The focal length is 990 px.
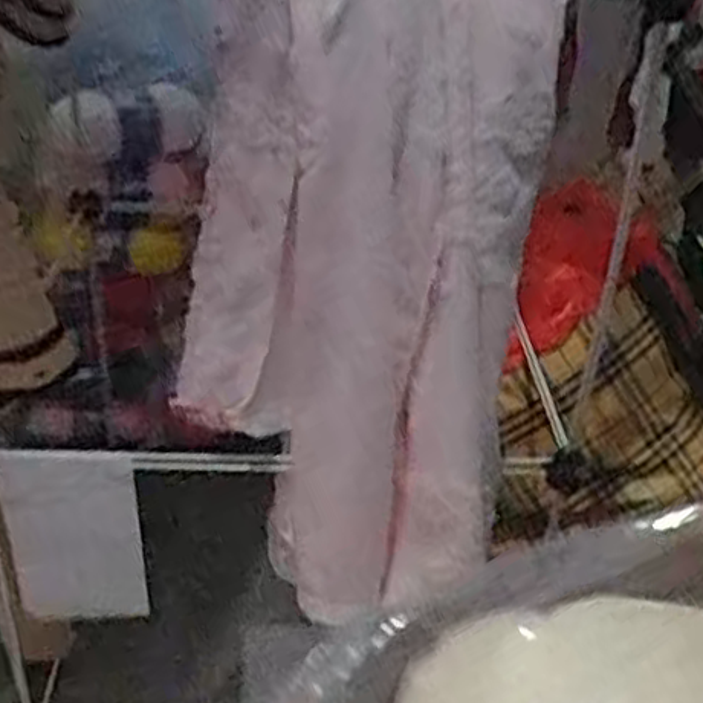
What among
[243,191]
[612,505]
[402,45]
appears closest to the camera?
[402,45]

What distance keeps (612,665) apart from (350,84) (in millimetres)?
393

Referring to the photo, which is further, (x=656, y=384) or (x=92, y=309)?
(x=92, y=309)

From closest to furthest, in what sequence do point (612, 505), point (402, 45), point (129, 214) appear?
point (402, 45), point (612, 505), point (129, 214)

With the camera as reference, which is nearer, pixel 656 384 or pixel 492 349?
pixel 492 349

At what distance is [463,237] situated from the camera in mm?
612

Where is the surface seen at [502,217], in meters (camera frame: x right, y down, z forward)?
(0.093, -0.082, 0.614)

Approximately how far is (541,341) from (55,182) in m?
0.535

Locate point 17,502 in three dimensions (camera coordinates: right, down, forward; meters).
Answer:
(-0.253, 0.115, 0.763)

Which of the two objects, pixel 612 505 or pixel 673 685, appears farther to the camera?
pixel 612 505

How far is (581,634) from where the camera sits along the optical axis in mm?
275

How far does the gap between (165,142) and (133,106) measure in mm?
178

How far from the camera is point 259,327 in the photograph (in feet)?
2.305

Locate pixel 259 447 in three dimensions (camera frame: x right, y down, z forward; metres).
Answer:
(-0.071, 0.073, 0.763)

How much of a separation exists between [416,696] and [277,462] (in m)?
0.503

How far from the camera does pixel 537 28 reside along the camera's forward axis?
568mm

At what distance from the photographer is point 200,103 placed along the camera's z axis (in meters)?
1.139

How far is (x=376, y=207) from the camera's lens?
60.3cm

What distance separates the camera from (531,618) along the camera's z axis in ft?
0.937

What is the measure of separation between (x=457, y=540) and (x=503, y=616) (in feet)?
1.287

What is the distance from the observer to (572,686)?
25.7 cm

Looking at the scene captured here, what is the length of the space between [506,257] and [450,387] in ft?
0.298

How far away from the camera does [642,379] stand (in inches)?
38.20
